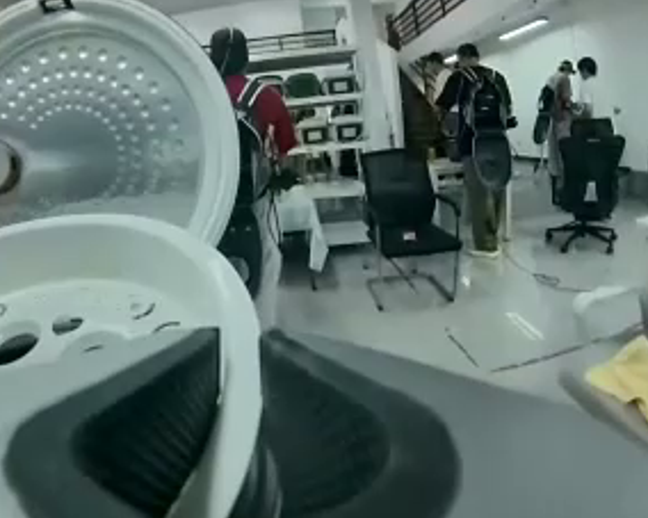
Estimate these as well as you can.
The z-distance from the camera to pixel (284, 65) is 271.7 centimeters.
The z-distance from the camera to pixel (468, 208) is 293.8 centimeters.
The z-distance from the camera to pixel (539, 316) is 213.6 centimeters.
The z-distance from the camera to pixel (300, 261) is 295.4 centimeters.
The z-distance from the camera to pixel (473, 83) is 224.2 centimeters.
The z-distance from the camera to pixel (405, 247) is 219.2 centimeters.
